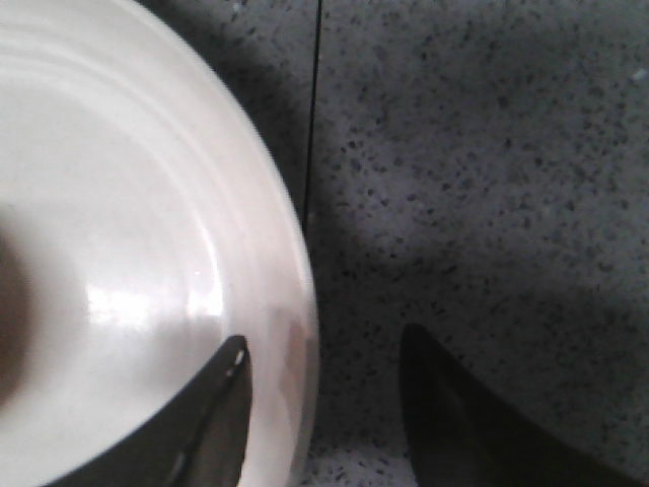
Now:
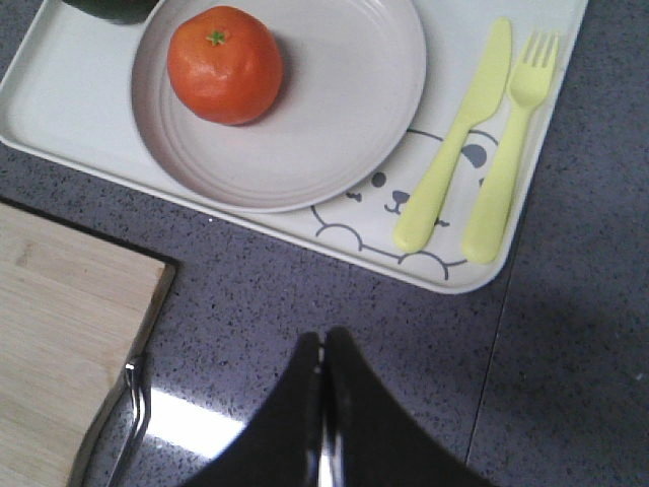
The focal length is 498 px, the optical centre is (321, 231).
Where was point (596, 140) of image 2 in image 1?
out of view
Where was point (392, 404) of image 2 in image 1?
on the gripper
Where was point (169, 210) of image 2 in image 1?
out of view
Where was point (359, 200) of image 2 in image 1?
out of view
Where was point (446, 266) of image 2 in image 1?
out of view
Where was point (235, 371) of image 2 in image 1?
out of view
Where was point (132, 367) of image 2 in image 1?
out of view
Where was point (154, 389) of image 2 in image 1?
out of view
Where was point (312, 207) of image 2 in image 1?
out of view
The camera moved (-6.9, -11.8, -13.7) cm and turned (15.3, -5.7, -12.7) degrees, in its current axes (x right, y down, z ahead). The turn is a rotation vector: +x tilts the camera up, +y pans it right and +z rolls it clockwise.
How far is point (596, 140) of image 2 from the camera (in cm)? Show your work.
Same point in image 1: out of view, so can't triangulate
Depth ≈ 31.7 cm
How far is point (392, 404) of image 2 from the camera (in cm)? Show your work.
Same point in image 1: it moves with the camera, so can't triangulate
Depth ≈ 8.1 cm
